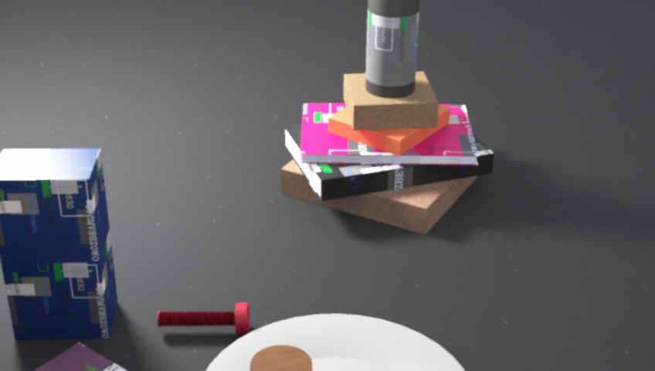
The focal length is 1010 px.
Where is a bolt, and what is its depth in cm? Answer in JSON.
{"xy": [208, 318], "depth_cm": 98.0}
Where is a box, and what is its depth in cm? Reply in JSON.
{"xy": [56, 244], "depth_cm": 92.7}
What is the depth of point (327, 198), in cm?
115.0
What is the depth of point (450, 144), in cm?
118.8
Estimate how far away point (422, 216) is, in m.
1.14
